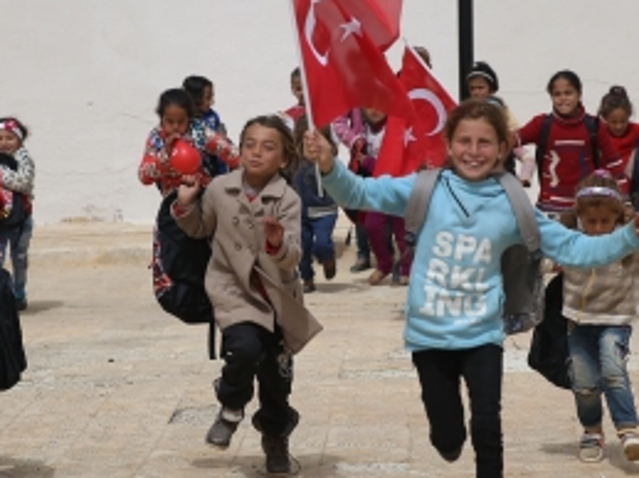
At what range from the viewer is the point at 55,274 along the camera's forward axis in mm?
15730

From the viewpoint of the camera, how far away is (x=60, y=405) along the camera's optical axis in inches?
374

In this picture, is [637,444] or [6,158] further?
[6,158]

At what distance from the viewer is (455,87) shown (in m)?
17.6

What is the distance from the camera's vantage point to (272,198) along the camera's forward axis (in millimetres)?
7500

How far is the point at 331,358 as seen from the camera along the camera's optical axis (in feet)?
35.6

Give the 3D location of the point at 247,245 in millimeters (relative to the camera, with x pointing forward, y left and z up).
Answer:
(7487, 298, -25)

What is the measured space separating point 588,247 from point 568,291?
1.59 m

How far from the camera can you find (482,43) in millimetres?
17439

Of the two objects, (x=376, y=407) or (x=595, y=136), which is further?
(x=595, y=136)

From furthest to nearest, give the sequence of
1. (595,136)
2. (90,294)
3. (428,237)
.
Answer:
(90,294) → (595,136) → (428,237)

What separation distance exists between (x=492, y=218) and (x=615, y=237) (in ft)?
1.44

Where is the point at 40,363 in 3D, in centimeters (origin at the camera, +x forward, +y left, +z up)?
(1090, 169, -76)

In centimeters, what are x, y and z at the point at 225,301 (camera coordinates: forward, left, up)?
(750, 39, -26)

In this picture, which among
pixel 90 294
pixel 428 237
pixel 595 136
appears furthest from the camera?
pixel 90 294

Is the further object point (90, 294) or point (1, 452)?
point (90, 294)

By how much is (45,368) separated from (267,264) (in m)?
3.58

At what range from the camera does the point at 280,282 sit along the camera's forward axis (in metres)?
7.49

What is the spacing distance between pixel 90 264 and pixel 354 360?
235 inches

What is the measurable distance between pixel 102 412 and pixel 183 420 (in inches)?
20.3

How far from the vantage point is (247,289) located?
7.50 m

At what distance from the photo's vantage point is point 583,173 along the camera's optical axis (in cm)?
1169

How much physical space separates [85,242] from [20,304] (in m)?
3.49
